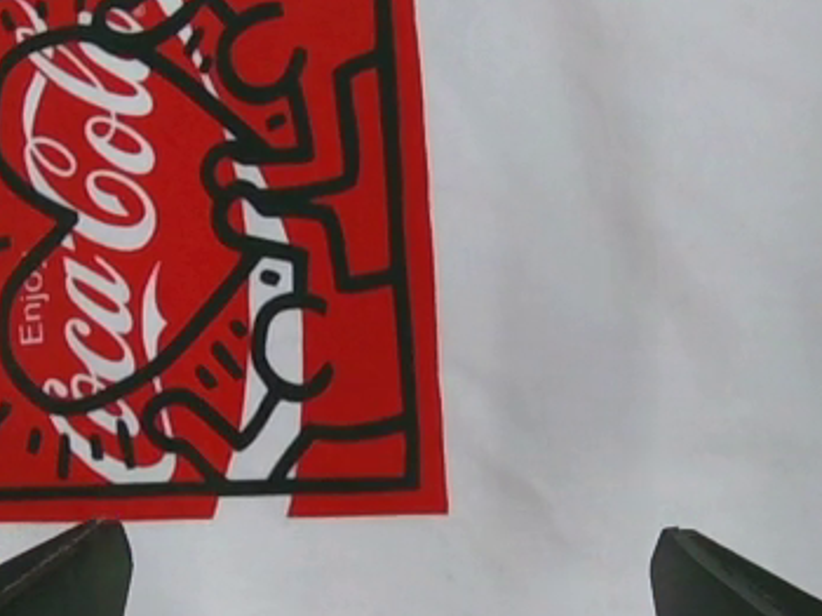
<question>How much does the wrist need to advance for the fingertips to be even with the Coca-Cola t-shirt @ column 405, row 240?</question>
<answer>0.201 m</answer>
